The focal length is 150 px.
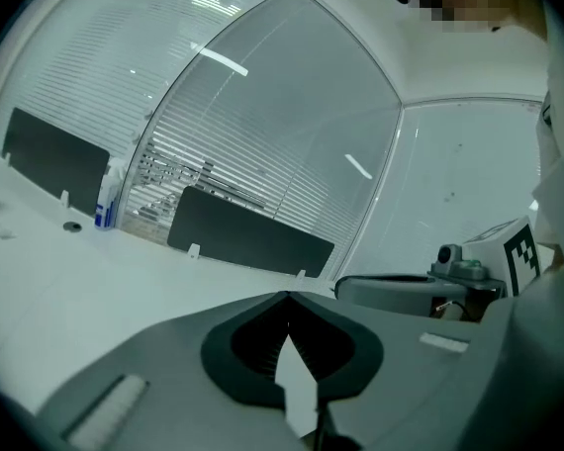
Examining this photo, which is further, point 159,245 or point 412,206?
point 412,206

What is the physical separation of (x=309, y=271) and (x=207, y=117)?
2.857 ft

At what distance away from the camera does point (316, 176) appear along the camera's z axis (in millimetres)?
711

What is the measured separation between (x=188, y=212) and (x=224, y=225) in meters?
0.136

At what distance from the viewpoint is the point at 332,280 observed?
3.223 feet

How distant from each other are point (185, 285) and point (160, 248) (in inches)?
7.87

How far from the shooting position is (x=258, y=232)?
0.617 meters

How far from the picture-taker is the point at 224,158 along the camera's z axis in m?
0.514

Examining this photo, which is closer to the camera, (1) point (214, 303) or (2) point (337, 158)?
(1) point (214, 303)

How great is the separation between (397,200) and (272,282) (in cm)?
94.4

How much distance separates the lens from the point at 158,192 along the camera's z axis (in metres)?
0.442

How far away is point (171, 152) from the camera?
42.7cm

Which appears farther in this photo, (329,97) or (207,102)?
(329,97)

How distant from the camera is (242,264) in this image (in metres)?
0.626

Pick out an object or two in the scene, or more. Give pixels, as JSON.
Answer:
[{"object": "blue-and-white bottle", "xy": [106, 202]}]

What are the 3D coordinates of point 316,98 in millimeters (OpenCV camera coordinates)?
(163, -625, 583)

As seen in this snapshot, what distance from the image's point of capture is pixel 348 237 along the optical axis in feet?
3.176

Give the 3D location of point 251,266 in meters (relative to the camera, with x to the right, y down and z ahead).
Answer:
(-0.134, 0.182, 0.648)
